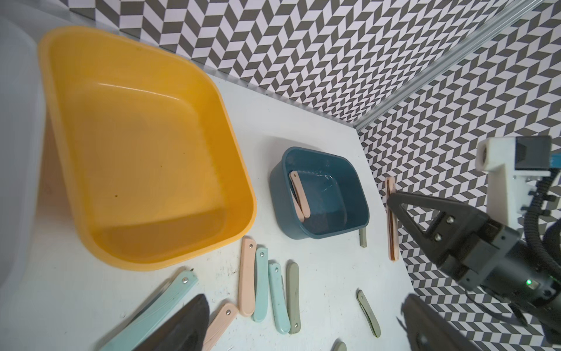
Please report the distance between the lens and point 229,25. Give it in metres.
Its depth is about 0.345 m.
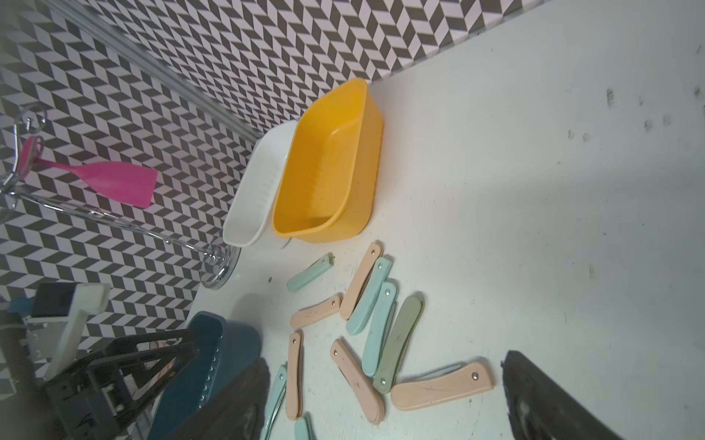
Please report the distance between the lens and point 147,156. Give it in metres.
Its depth is about 0.613 m.
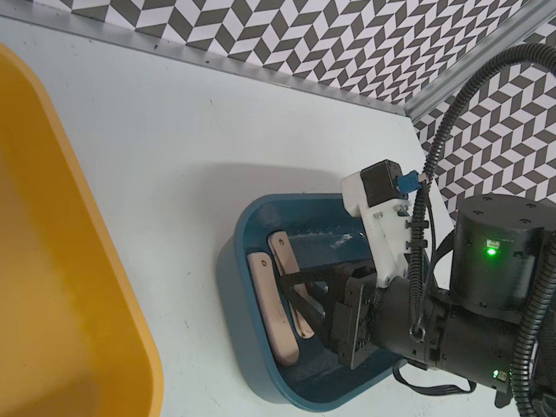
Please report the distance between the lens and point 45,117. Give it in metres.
Its depth is about 0.221 m.
